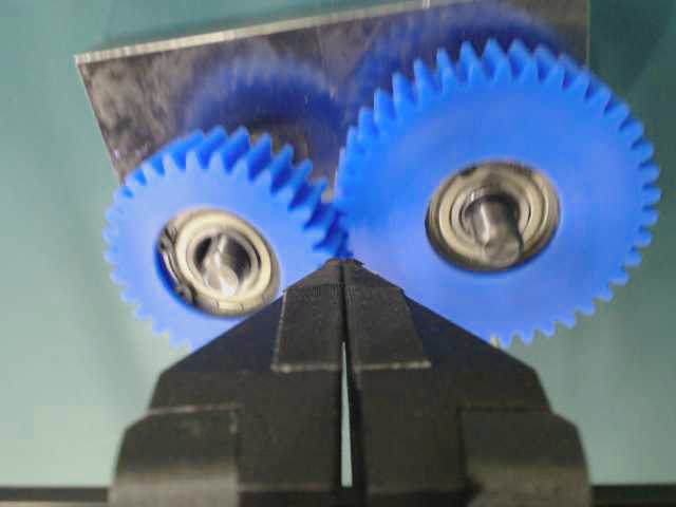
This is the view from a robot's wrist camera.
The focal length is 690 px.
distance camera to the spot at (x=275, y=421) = 8.0 centimetres
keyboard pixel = no keyboard in view
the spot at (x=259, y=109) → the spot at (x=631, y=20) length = 11.6 centimetres
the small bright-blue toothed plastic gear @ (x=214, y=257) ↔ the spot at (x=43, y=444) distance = 19.4 centimetres
